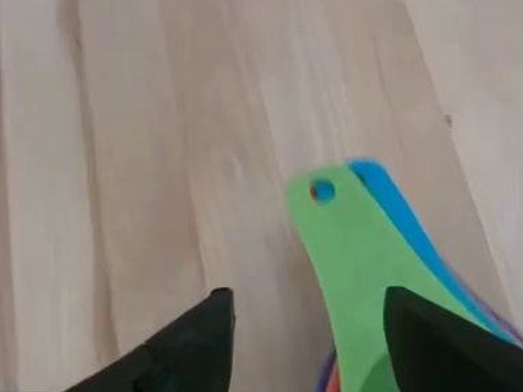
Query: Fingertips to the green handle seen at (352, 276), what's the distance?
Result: About 4.5 centimeters.
